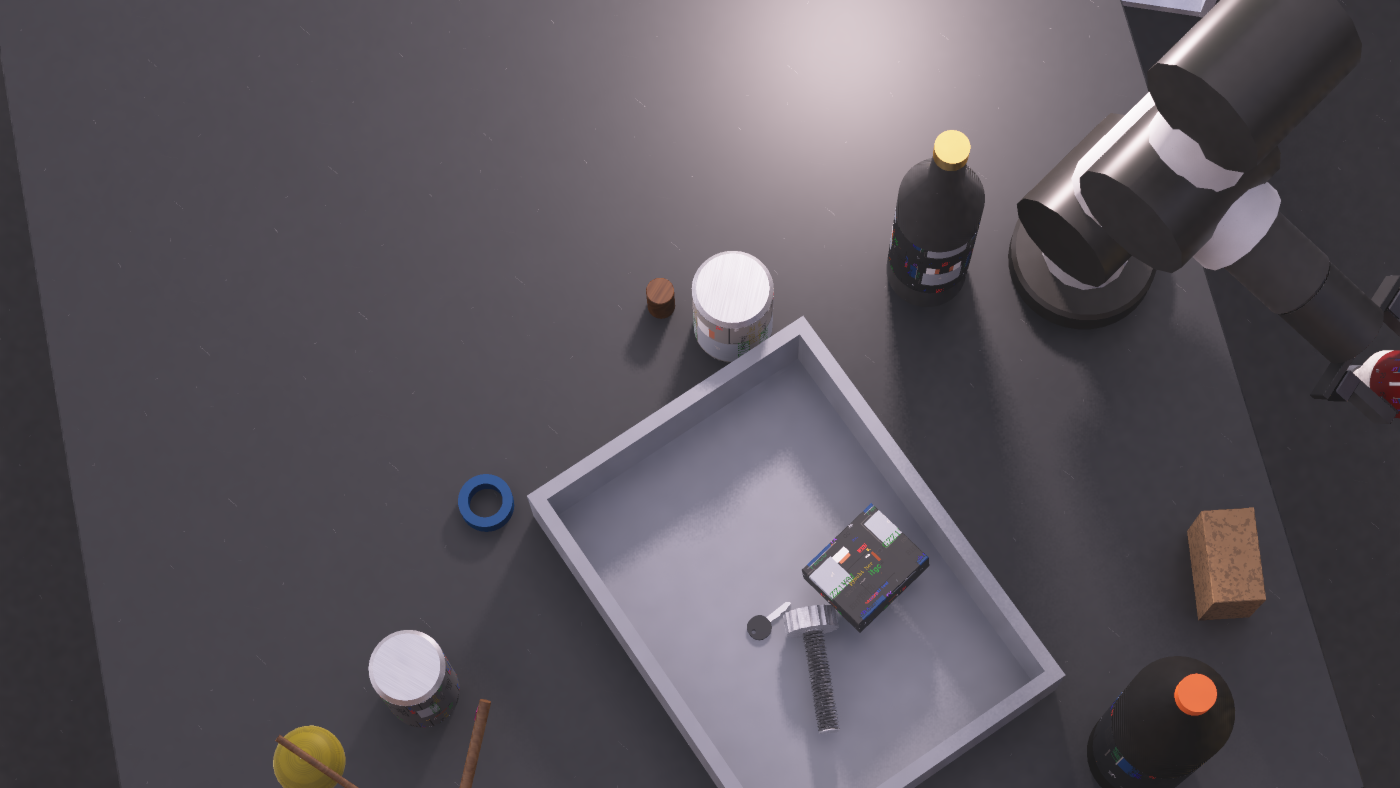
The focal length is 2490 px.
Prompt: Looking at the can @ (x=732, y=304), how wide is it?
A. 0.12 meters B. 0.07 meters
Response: B

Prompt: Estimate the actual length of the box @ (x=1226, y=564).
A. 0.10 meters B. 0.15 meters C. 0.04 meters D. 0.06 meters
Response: A

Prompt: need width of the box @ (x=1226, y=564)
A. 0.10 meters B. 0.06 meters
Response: B

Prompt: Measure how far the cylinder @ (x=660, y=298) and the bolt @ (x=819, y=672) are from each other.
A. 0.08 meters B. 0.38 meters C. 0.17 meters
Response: B

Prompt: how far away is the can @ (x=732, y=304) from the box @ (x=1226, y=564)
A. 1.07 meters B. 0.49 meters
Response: B

